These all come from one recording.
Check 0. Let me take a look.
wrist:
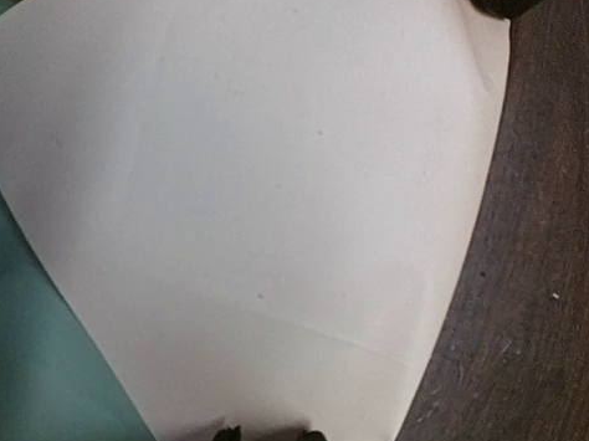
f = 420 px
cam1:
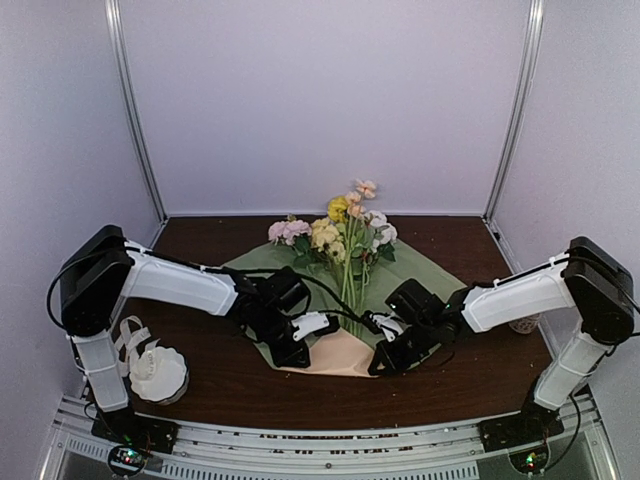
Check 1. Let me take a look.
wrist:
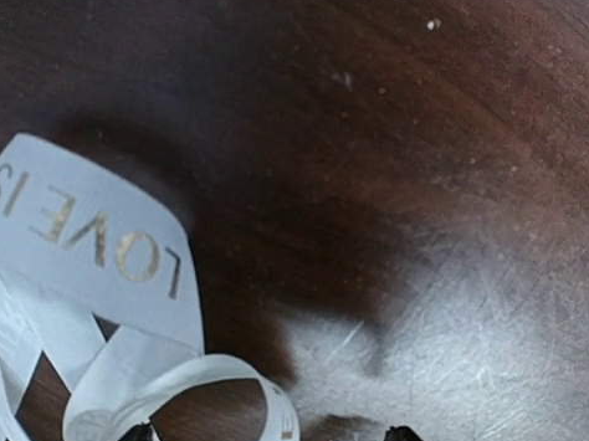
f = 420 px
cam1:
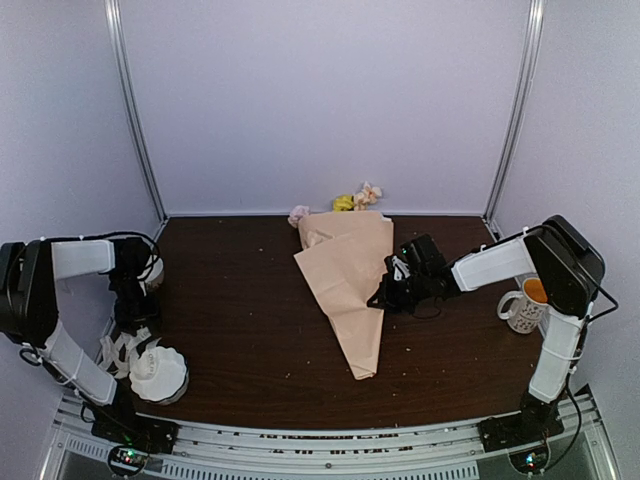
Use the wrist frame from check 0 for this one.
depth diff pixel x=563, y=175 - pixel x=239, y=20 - 0.03 metres
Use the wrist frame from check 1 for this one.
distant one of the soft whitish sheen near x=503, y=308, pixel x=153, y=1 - The soft whitish sheen near x=503, y=308
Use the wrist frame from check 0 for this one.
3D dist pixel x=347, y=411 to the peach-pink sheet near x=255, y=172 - 0.06 metres
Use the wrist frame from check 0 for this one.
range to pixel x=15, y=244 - 0.08 metres
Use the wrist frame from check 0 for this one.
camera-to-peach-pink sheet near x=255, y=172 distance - 0.09 metres
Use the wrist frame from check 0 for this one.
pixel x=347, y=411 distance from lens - 0.10 metres
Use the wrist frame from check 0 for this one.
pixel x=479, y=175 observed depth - 0.11 metres
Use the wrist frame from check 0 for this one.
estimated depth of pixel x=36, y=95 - 0.08 metres
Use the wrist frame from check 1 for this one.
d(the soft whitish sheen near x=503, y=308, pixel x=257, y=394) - 0.07 metres
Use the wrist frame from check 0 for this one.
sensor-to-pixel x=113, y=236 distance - 0.08 metres
